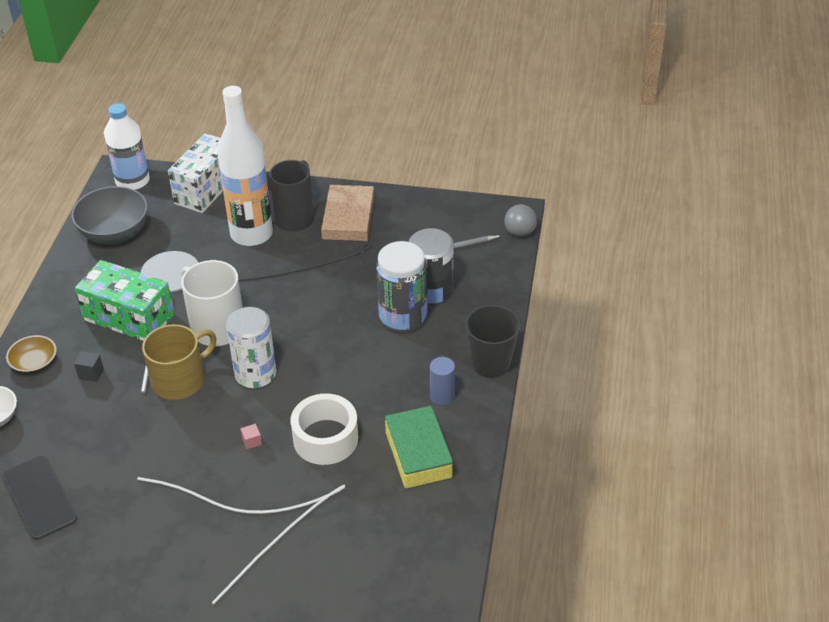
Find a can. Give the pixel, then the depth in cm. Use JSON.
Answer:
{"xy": [436, 262], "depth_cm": 205.7}

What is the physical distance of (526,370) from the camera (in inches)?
116.17

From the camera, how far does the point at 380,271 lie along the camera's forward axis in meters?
2.010

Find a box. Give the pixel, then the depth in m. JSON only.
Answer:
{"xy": [348, 213], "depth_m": 2.258}

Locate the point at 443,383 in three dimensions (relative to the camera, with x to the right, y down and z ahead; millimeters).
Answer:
(44, 110, 1933)

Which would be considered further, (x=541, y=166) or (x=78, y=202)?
(x=541, y=166)

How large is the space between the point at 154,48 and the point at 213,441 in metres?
2.286

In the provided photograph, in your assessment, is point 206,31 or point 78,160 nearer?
point 78,160

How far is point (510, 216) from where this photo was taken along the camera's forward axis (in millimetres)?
2211

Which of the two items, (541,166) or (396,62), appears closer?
(541,166)

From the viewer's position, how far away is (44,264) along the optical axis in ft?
7.248

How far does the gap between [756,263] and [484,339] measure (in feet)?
4.584

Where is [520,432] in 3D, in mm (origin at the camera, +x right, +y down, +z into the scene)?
(236, 270, 2819)

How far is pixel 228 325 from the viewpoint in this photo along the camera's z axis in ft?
6.324

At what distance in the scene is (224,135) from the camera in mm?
2100

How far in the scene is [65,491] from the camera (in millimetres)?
1862

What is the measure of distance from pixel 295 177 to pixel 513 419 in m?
0.873

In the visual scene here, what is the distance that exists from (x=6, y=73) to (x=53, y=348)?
6.752 ft

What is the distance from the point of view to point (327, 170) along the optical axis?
3483 mm
